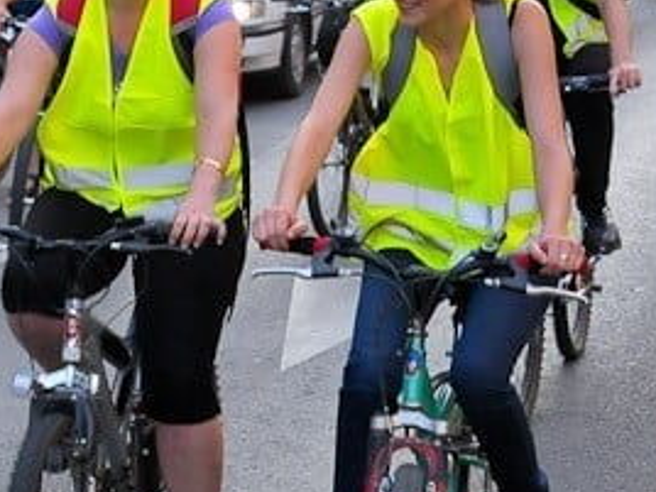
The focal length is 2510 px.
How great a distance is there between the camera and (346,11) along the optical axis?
12953mm

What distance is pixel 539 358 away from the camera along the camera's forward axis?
756 centimetres

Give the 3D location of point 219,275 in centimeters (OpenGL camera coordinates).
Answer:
(-24, -6, -546)

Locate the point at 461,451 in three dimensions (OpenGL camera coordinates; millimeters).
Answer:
(272, -420, -5170)

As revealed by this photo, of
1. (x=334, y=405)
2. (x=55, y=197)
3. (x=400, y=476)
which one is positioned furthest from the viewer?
(x=334, y=405)

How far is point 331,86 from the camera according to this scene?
5.22m

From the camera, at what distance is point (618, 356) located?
912 centimetres

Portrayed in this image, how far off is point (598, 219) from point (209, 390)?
3.85m

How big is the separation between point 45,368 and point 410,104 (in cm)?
102

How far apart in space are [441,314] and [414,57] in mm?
4300

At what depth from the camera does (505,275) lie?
15.8 feet

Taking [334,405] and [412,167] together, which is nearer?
[412,167]

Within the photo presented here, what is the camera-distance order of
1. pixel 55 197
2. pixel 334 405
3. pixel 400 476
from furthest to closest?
pixel 334 405 → pixel 55 197 → pixel 400 476

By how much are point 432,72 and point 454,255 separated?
386 millimetres

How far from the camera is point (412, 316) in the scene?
16.3 feet

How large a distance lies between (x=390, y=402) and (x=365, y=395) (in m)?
0.05

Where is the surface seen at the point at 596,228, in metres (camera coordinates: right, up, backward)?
(0.95, 0.06, -9.07)

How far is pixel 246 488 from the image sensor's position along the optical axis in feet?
23.6

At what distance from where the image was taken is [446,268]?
5.09 meters

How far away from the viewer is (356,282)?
10.5 meters

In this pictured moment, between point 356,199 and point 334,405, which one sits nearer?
point 356,199

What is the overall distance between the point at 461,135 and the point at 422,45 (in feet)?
0.68
